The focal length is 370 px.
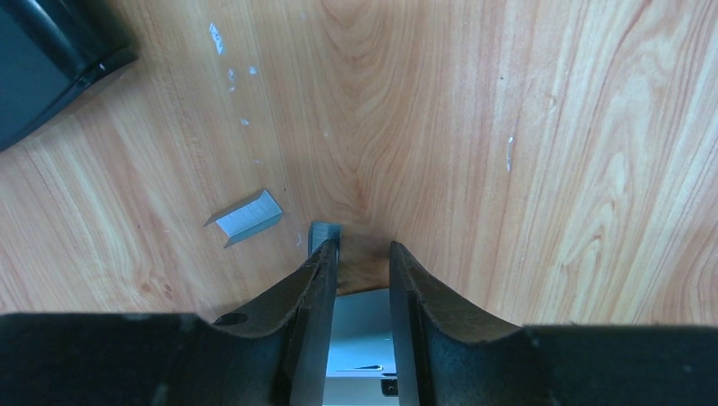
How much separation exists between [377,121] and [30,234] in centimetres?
16.5

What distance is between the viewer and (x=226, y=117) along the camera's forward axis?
12.6cm

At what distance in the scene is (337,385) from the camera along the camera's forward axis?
6.56 inches

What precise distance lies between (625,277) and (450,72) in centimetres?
11.4

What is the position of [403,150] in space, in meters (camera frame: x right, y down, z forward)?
(0.013, -0.019, 0.128)

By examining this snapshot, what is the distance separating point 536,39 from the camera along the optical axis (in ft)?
0.349

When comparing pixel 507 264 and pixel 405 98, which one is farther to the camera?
pixel 507 264

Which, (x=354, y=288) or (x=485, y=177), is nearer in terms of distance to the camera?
(x=485, y=177)

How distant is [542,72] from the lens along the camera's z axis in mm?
111

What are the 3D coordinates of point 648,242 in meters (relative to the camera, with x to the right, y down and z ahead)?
(0.109, 0.014, 0.140)

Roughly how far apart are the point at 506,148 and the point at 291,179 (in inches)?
3.06

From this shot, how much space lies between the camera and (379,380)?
0.166 metres

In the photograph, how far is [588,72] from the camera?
0.361 feet

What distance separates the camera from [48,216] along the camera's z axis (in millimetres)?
157

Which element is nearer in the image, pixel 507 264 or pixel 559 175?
pixel 559 175

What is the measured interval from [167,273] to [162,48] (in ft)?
0.333

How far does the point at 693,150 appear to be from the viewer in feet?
0.393

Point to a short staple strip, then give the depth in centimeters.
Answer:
(324, 234), 14.9 centimeters
